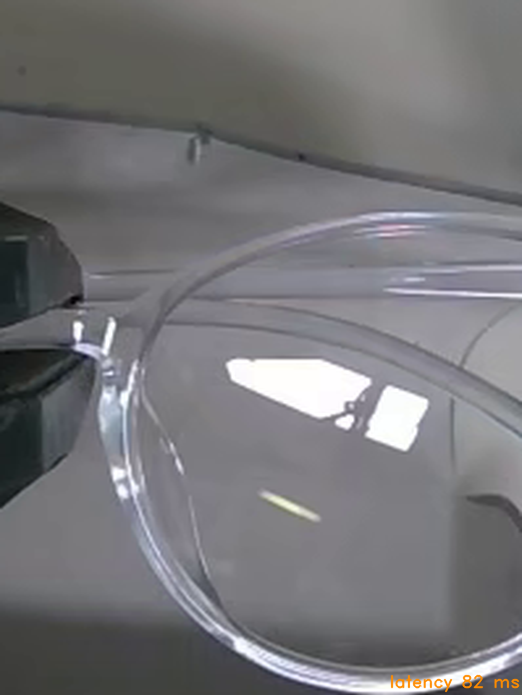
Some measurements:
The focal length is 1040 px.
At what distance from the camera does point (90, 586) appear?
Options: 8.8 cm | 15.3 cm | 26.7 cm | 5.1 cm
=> 15.3 cm
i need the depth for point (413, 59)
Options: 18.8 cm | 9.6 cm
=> 18.8 cm
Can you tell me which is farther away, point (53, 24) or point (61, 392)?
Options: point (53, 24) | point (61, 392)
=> point (53, 24)
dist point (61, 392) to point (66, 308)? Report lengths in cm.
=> 1.5 cm
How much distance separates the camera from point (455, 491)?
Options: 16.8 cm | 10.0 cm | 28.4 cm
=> 16.8 cm
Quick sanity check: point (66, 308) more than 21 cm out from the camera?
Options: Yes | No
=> No
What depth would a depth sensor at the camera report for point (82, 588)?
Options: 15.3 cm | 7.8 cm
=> 15.3 cm
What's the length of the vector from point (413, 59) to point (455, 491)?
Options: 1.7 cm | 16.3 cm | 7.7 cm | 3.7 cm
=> 7.7 cm
